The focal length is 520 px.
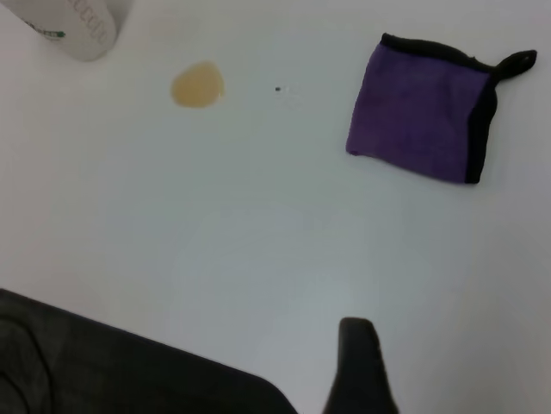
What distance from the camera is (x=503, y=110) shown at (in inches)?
17.51

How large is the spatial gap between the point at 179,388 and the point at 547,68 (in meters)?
0.41

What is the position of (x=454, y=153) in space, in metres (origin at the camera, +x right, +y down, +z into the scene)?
(0.150, -0.047, 0.430)

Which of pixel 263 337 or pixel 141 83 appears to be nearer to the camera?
pixel 263 337

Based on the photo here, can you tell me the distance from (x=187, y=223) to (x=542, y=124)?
310 millimetres

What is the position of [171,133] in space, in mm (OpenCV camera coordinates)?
(-92, -73, 486)

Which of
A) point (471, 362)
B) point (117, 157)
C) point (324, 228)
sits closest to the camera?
point (471, 362)

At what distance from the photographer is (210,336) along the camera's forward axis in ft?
1.41

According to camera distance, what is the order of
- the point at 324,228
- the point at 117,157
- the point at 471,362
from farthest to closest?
the point at 117,157, the point at 324,228, the point at 471,362

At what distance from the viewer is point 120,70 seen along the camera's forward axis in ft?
1.69

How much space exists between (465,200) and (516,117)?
0.09 metres

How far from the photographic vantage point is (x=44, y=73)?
0.53m

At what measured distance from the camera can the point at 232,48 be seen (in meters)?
0.50

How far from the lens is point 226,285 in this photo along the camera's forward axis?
438 millimetres

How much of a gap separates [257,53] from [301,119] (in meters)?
0.08

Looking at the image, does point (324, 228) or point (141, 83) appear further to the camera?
point (141, 83)

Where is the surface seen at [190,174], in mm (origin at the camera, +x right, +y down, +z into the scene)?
(-72, -33, 472)

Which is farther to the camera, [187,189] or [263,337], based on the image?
[187,189]

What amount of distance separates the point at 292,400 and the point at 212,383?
0.07 metres

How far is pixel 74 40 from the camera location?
1.562ft

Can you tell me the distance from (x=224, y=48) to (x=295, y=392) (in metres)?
0.32

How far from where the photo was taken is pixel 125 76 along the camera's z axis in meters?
0.51

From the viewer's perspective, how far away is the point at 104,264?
0.46 metres
